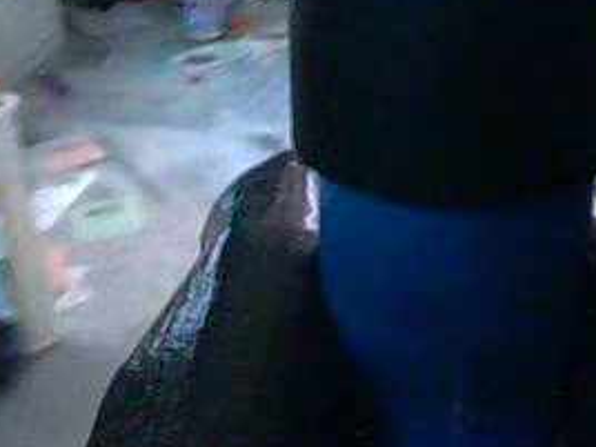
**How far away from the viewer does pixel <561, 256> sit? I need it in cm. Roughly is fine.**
It's about 6 cm away.

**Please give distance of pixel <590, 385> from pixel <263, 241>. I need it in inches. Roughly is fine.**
Just about 1 in.

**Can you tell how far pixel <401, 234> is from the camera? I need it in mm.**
About 60 mm.

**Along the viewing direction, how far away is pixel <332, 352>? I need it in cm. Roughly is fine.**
Depth: 6 cm.

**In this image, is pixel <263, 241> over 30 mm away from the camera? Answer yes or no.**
yes

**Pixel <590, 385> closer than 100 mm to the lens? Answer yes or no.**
yes

